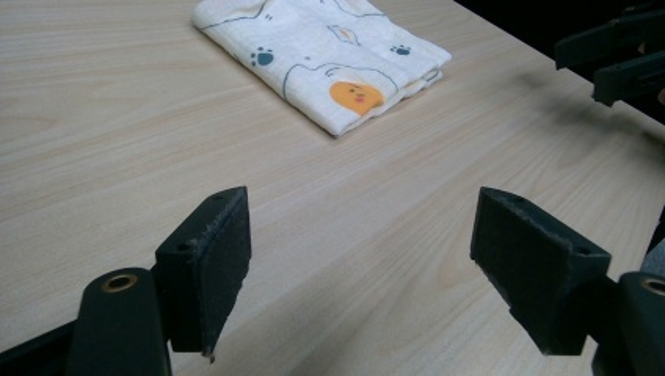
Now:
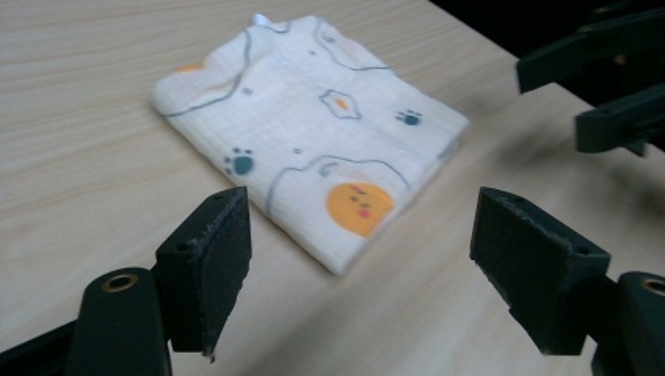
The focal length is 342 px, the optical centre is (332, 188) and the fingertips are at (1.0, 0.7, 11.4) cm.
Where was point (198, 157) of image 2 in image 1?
[229, 58]
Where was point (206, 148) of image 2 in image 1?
[236, 49]
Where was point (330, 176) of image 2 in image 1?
[333, 76]
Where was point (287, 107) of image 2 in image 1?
[301, 29]
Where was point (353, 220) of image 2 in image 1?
[351, 102]
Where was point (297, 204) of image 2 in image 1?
[307, 85]
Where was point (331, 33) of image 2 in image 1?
out of view
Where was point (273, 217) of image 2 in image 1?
[287, 96]
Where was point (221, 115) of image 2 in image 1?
[249, 27]
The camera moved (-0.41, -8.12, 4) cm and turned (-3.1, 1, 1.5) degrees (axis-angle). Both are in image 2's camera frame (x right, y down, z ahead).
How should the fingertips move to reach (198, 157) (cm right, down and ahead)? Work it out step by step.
Same point in image 1: (229, 58)
Lens distortion: small
Without the rotation = (229, 58) rotated by (3.1, -1, -1.5) degrees = (216, 38)
Shift in y = 38 - 157 = -119 px
Pixels from centre = 38 - 188 = -150 px
Depth = (focal length * move down - pixels from centre * move ahead) / shift = (342 * (-8.12) - (-150) * 4) / (-119) = (-2777.04 - (-600)) / (-119) = -2177.04 / (-119) = 18.3 cm
Right of the camera = (x - centre x) * depth / focal length = (198 - 332) * 18.3 / 342 = -7.2 cm
Down from the camera = (y - centre y) * depth / focal length = (157 - 188) * 18.3 / 342 = -1.7 cm
From the fingertips = (right, down, depth) - fingertips = (-7.2, -1.7, 18.3) - (1.0, 0.7, 11.4) = (-8.2, -2.4, 6.9) cm
If I closed now, would that point be between the fingertips? no
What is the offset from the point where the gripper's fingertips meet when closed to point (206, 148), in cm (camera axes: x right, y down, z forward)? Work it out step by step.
Same point in image 1: (236, 49)
Lens distortion: small
Without the rotation = (236, 49) rotated by (3.1, -1, -1.5) degrees = (223, 29)
Shift in y = 29 - 148 = -119 px
Pixels from centre = 29 - 188 = -159 px
Depth = (focal length * move down - pixels from centre * move ahead) / shift = (342 * (-8.12) - (-159) * 4) / (-119) = (-2777.04 - (-636)) / (-119) = -2141.04 / (-119) = 18.0 cm
Right of the camera = (x - centre x) * depth / focal length = (206 - 332) * 18.0 / 342 = -6.6 cm
Down from the camera = (y - centre y) * depth / focal length = (148 - 188) * 18.0 / 342 = -2.1 cm
From the fingertips = (right, down, depth) - fingertips = (-6.6, -2.1, 18.0) - (1.0, 0.7, 11.4) = (-7.6, -2.8, 6.6) cm
If I closed now, would that point be between the fingertips? no
